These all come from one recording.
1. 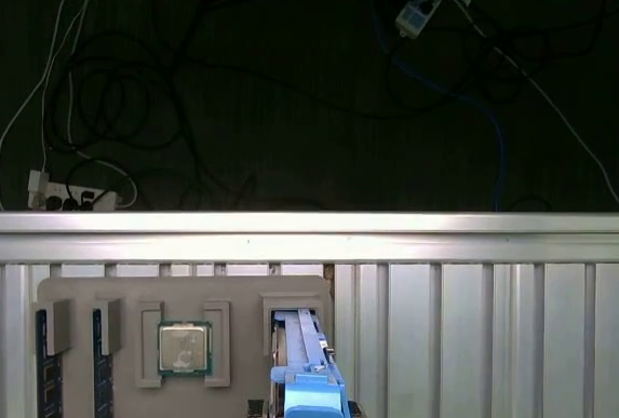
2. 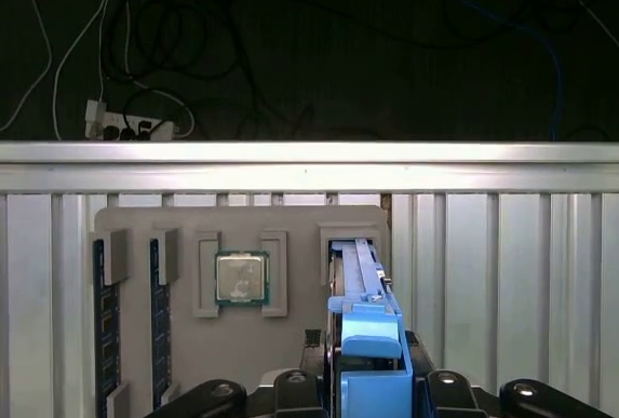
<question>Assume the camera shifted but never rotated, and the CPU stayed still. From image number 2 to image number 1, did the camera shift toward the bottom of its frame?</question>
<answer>no</answer>
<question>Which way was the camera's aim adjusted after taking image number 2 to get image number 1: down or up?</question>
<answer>up</answer>
